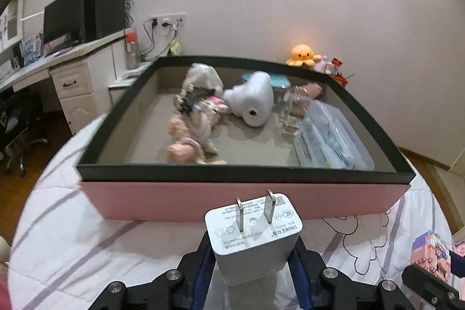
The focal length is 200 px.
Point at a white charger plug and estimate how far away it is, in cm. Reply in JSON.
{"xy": [253, 236], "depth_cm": 7.8}
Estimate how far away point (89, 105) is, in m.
0.770
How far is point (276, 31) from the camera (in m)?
0.989
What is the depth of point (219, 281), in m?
0.123
